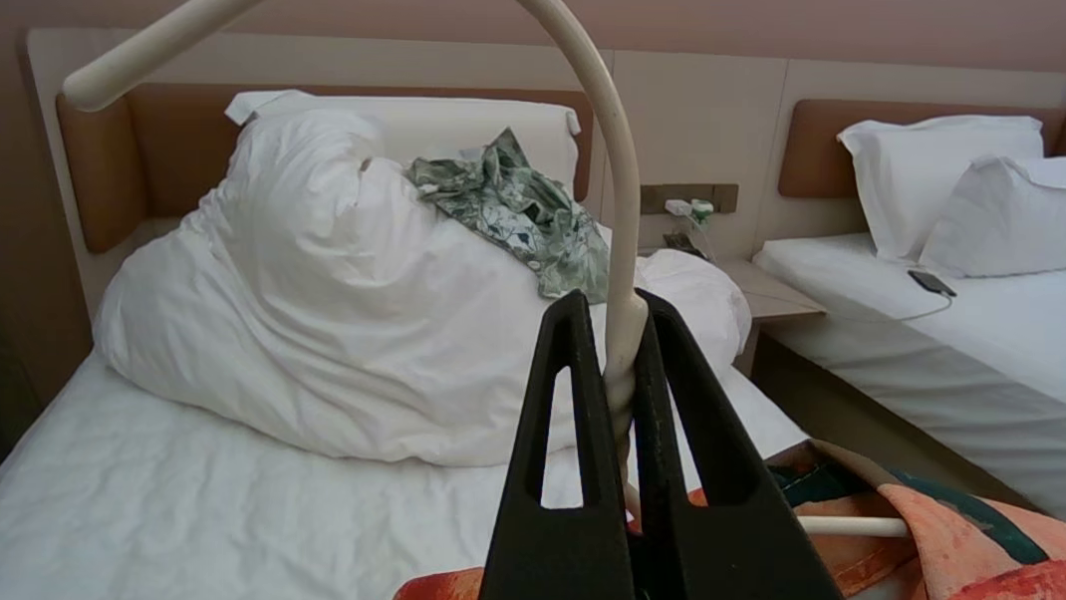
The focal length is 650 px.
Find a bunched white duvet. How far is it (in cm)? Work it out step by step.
Position in the image: (311, 313)
Endpoints: (282, 439), (385, 160)
Apparent size = sqrt((385 - 282)^2 + (439 - 160)^2) = 297 px
True size: about 44.5 cm
Depth = focal length * true size / apparent size = 650 * 44.5 / 297 = 97.4 cm
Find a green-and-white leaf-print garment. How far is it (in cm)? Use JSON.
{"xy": [521, 219], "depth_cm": 95.7}
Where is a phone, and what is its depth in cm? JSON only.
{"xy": [930, 282], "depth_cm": 170.4}
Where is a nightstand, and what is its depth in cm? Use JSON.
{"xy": [770, 299], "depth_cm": 178.5}
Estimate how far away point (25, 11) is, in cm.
123.3
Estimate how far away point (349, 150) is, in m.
0.984
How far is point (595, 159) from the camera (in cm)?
177.7
